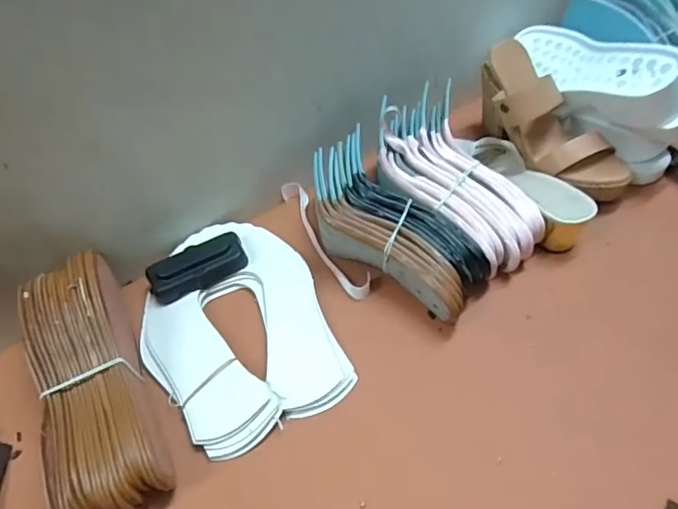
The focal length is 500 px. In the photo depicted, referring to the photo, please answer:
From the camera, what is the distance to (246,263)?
0.555 m

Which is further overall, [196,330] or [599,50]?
[599,50]

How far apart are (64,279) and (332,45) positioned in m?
0.450

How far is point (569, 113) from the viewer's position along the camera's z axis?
62.3 cm

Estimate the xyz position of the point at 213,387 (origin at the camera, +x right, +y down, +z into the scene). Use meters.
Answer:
(-0.120, 0.127, 0.473)

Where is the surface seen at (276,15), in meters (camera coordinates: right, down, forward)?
(-0.082, -0.315, 0.655)

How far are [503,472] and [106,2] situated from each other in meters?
0.540

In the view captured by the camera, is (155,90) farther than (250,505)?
Yes

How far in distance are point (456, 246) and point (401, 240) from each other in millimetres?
57

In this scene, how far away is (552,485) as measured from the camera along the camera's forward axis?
0.427m

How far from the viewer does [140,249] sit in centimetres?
56.1

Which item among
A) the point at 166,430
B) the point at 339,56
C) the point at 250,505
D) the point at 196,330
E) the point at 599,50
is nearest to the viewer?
the point at 250,505

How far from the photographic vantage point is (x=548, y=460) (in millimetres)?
441

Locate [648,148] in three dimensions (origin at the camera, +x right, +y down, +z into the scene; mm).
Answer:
(368, -126, 589)

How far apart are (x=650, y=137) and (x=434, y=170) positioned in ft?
0.853

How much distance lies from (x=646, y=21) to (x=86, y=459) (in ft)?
2.540

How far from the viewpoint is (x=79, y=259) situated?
48.8cm

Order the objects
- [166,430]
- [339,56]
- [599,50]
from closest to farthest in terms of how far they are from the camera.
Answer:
1. [166,430]
2. [599,50]
3. [339,56]

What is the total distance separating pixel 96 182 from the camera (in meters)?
0.495

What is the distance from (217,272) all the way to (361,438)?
233mm

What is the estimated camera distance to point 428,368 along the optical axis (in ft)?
1.587

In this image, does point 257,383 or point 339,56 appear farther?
point 339,56

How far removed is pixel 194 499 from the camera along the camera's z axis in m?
0.426
